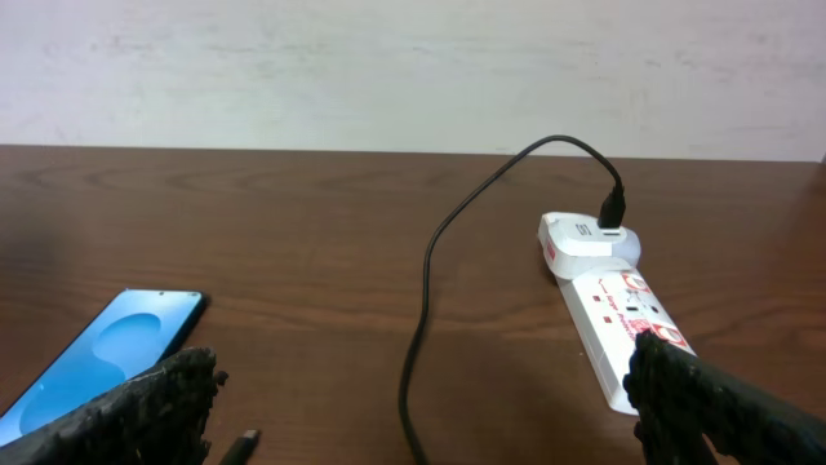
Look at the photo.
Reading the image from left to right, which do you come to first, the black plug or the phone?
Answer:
the phone
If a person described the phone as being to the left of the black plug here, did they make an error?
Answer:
no
